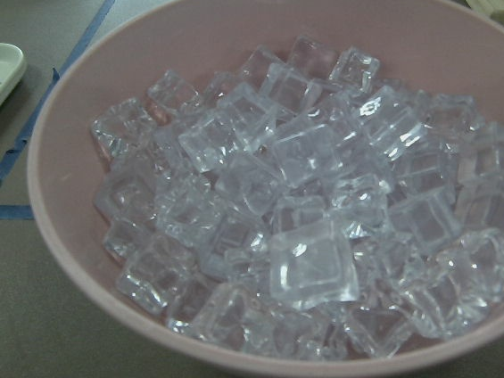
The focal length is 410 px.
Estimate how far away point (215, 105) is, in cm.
21.8
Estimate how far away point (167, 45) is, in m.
0.212
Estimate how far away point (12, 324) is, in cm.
19.8
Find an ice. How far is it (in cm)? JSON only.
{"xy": [312, 273], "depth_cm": 14.1}
